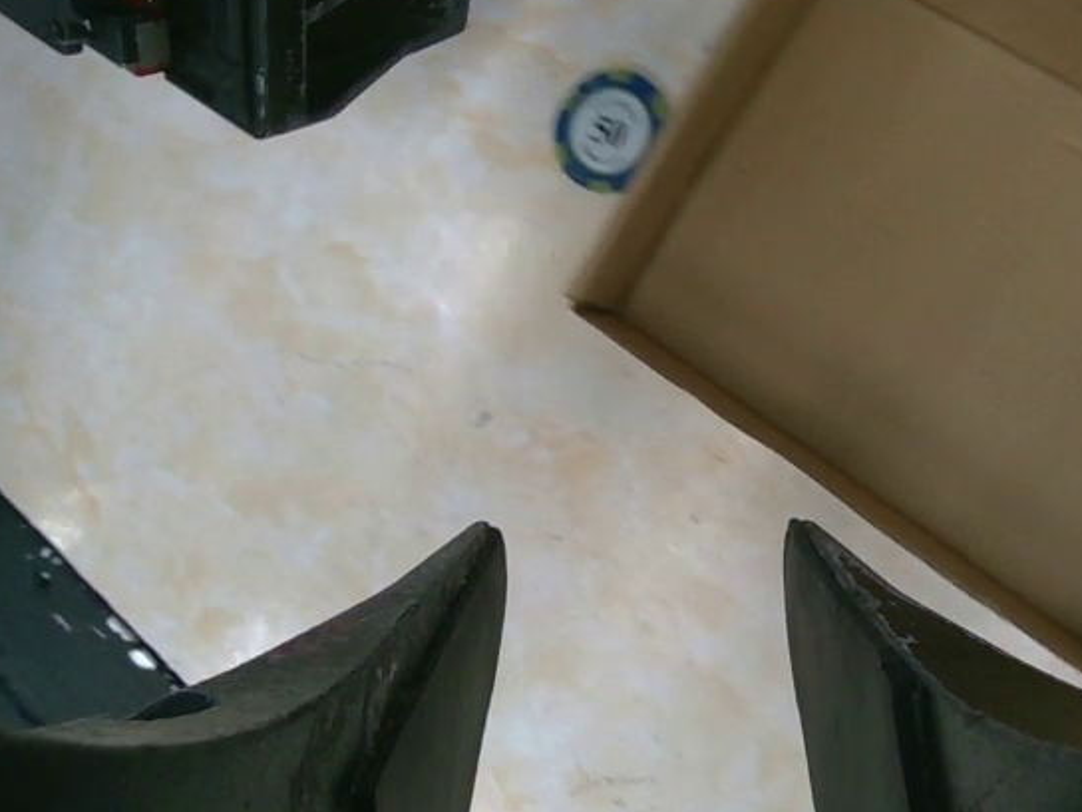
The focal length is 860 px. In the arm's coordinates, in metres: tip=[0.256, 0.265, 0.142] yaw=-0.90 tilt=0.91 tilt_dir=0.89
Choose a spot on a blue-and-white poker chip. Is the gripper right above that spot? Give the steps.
Blue-and-white poker chip: pixel (611, 118)
Where the gripper would land: (758, 493)
Offset right in the picture ≈ -0.048 m
Offset up in the picture ≈ 0.121 m
Picture right, in the arm's axes = (cos(yaw), sin(yaw)) = (cos(-0.90), sin(-0.90)) = (0.622, -0.783)
Picture up, in the arm's axes = (-sin(yaw), cos(yaw)) = (0.783, 0.622)
Move = offset right × picture right + offset up × picture up = -0.048 × (0.622, -0.783) + 0.121 × (0.783, 0.622) = (0.065, 0.113) m
Target = tip + move = (0.256, 0.265) + (0.065, 0.113) = (0.321, 0.378) m
Distance to move = √(0.065² + 0.113²) = 0.130 m
Lined up (within 0.02 m)? 0.130 ≥ 0.02, so no
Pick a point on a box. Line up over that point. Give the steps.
Box: pixel (1055, 245)
Where the gripper would land: (758, 493)
Offset right in the picture ≈ 0.087 m
Offset up in the picture ≈ 0.074 m
Picture right, in the arm's axes = (cos(yaw), sin(yaw)) = (cos(-0.90), sin(-0.90)) = (0.622, -0.783)
Picture up, in the arm's axes = (-sin(yaw), cos(yaw)) = (0.783, 0.622)
Move = offset right × picture right + offset up × picture up = 0.087 × (0.622, -0.783) + 0.074 × (0.783, 0.622) = (0.112, -0.022) m
Target = tip + move = (0.256, 0.265) + (0.112, -0.022) = (0.368, 0.243) m
Distance to move = √(0.112² + (-0.022)²) = 0.114 m
Lined up already (within 0.02 m)? 0.114 ≥ 0.02, so no
